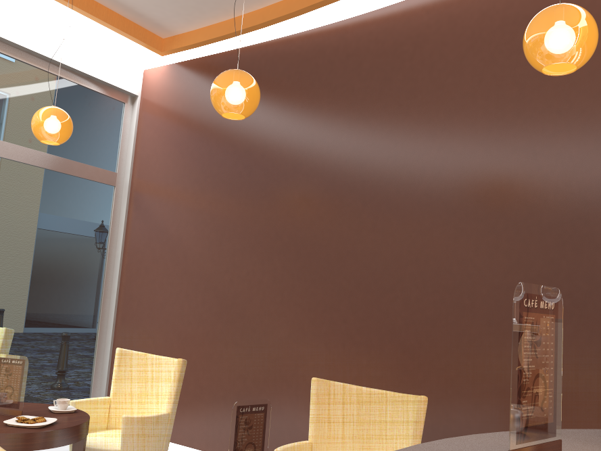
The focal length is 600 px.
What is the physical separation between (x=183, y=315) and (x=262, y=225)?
1197 millimetres

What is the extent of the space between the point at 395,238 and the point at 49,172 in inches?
131

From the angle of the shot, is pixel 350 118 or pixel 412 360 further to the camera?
pixel 350 118

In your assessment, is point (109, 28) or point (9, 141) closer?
point (9, 141)

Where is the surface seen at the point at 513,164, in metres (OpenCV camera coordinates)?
(1.34, -0.38, 3.77)

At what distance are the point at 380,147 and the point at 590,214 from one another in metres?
1.68

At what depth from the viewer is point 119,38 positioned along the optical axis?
19.3 ft

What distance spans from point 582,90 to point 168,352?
4.09 m

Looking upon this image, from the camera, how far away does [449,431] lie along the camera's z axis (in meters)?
3.84

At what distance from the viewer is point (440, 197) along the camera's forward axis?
414 centimetres

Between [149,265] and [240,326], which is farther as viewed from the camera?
[149,265]

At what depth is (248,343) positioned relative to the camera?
16.8 feet

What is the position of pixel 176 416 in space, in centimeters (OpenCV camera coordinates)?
(-113, 174, 546)

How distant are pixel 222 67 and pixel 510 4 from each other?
2815mm

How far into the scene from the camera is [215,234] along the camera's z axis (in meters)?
5.52

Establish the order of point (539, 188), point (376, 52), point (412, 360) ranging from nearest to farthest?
point (539, 188) < point (412, 360) < point (376, 52)

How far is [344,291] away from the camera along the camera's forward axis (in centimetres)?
459

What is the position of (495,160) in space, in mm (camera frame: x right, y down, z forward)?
(1257, -417, 3865)

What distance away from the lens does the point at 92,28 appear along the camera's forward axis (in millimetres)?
5682

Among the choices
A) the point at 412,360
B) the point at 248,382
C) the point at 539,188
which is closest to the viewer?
the point at 539,188

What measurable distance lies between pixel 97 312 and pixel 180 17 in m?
3.00

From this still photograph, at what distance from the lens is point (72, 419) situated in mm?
3423

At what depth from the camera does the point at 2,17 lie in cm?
512
